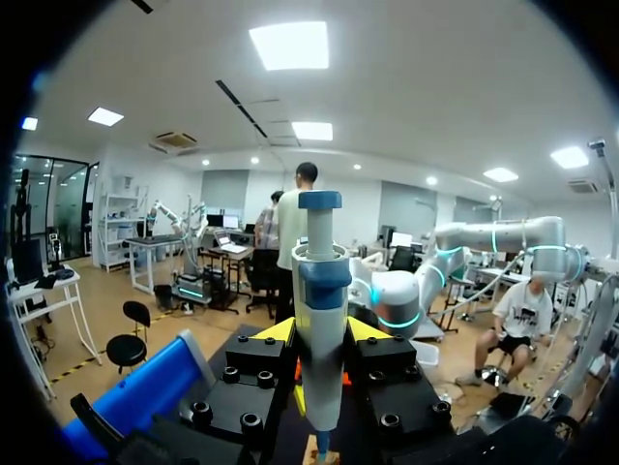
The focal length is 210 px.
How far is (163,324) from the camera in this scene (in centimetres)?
162.3

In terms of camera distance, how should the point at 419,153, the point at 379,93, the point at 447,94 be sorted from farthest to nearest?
the point at 419,153
the point at 379,93
the point at 447,94

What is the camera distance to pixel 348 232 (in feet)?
17.668

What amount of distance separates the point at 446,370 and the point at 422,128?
9.488 ft

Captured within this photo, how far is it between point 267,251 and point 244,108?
6.242 feet

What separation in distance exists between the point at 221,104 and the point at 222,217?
3.772 m

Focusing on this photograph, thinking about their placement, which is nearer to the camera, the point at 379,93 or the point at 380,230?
the point at 379,93

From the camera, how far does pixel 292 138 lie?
127.78 inches

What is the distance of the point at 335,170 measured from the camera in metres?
4.892

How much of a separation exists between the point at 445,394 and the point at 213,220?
608.4 centimetres

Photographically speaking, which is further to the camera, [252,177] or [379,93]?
[252,177]

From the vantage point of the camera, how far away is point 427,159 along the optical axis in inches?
129.98

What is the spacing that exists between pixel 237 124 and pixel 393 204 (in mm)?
4299

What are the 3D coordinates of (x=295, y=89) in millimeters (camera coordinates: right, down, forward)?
(-254, -1648, 1767)

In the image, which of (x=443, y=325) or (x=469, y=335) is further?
(x=443, y=325)

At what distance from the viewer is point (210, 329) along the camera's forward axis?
1.810 meters

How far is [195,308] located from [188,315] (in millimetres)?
200

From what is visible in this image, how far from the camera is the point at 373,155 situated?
355.7cm

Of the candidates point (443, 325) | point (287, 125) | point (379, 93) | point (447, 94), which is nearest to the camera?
point (447, 94)

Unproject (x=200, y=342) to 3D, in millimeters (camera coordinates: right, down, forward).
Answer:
(-1130, 959, 1556)

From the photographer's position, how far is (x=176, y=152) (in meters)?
3.570

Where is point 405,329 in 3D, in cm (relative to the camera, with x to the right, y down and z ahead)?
(19.5, 19.8, 40.4)

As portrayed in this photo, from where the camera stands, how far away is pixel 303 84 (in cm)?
167.3
